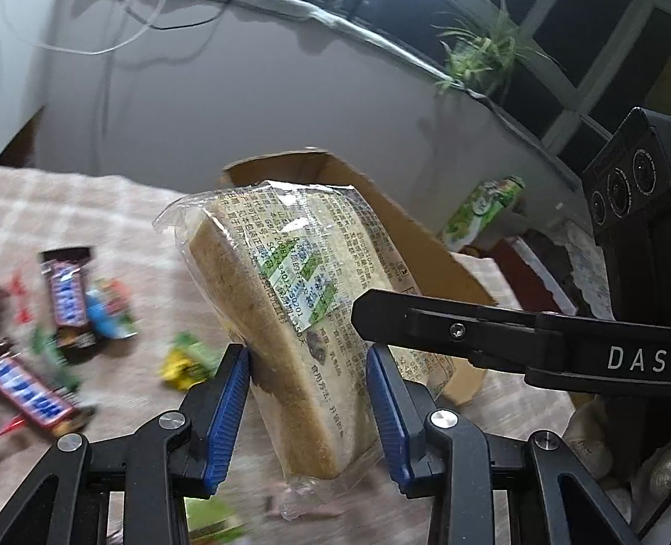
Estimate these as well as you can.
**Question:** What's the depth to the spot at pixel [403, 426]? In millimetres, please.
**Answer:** 78 mm

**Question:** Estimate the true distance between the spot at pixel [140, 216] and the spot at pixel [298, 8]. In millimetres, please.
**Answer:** 492 mm

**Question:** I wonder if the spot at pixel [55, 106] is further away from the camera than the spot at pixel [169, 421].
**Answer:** Yes

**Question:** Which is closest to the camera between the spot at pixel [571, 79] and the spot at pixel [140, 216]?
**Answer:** The spot at pixel [140, 216]

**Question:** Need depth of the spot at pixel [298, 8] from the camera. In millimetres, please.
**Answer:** 496 mm

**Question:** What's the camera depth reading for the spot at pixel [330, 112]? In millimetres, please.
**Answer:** 686 mm

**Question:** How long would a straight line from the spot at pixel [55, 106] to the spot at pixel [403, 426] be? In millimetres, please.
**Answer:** 791 mm

